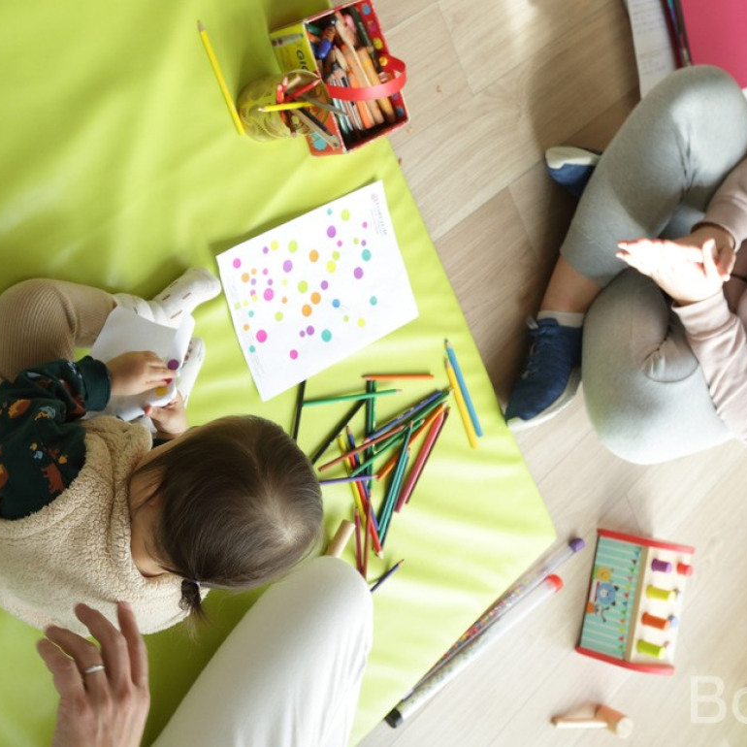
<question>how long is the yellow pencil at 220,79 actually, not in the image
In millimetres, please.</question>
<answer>approx. 158 mm</answer>
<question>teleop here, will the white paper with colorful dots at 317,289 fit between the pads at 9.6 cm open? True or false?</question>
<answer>false</answer>
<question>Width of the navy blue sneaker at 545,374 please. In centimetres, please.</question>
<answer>approx. 8.7 cm</answer>
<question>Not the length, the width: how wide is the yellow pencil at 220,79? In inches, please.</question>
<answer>approx. 0.3 in</answer>
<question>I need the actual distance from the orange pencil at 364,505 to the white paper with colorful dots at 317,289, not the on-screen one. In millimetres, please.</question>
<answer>approx. 303 mm</answer>
